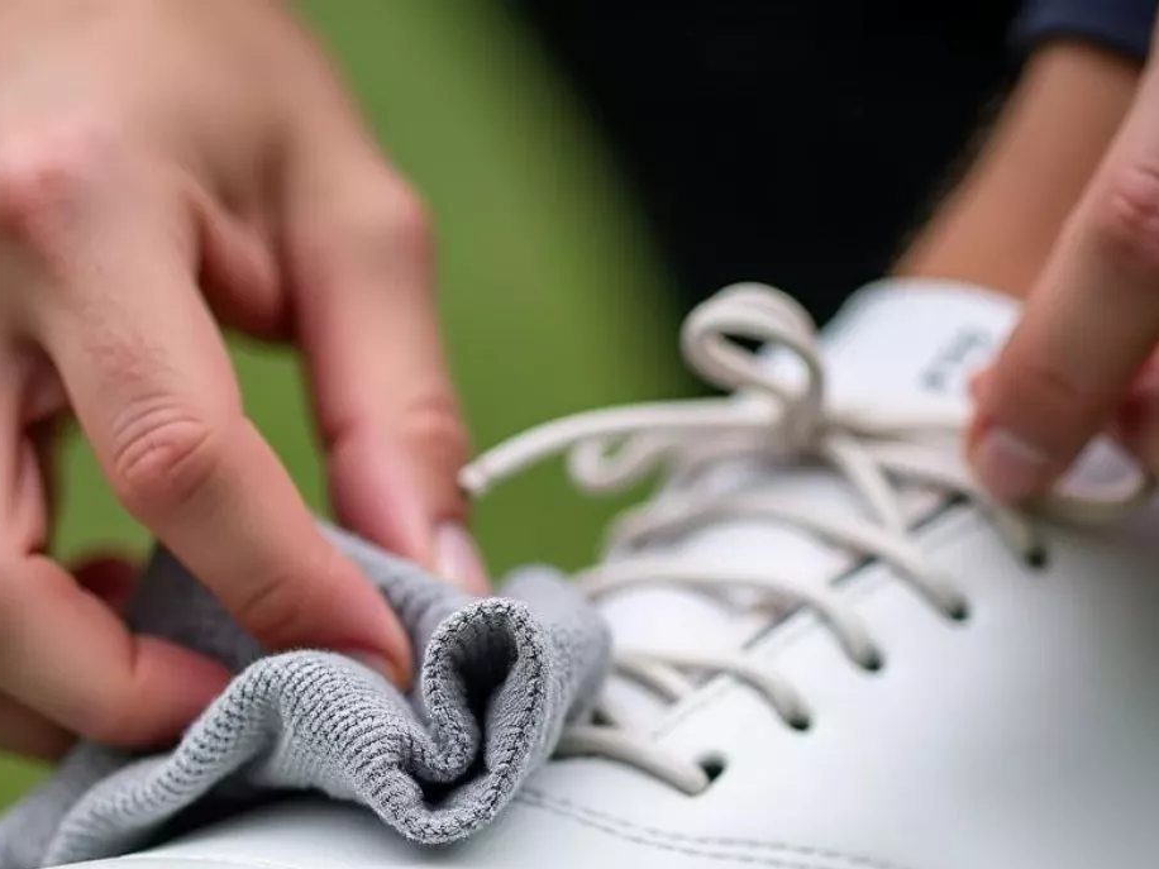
Input: camera to the shoe tongue distance pls
Output: about 550 mm
Input: What is the distance between the camera and the gray microfiber cloth at <330, 720>?
Output: about 438 mm
Input: How far from the camera would you say the shoe lace is?
Output: about 541 mm
